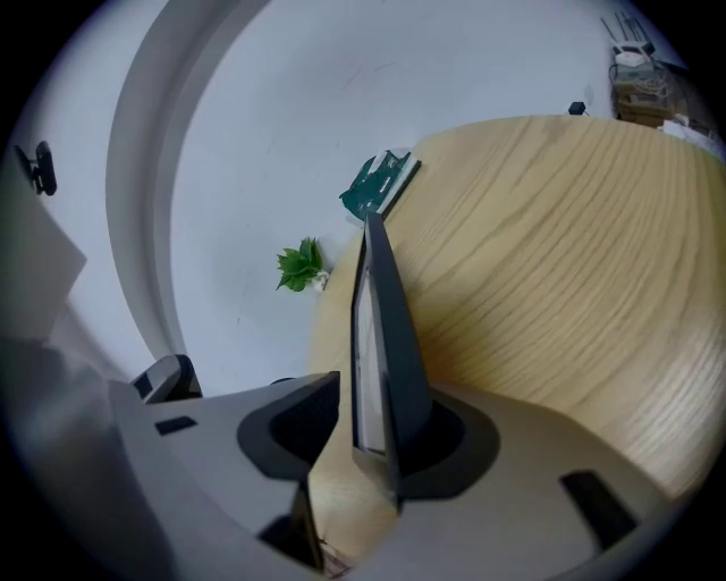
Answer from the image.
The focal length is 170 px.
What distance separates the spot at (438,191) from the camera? ~0.213 m.
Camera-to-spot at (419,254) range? ~0.201 m.
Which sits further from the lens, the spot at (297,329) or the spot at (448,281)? The spot at (297,329).
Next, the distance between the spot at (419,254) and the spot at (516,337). ~0.141 m.
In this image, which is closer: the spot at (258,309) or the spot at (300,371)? The spot at (258,309).
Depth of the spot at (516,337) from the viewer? ~0.085 m.
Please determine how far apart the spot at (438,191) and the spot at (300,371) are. ~1.159 m.
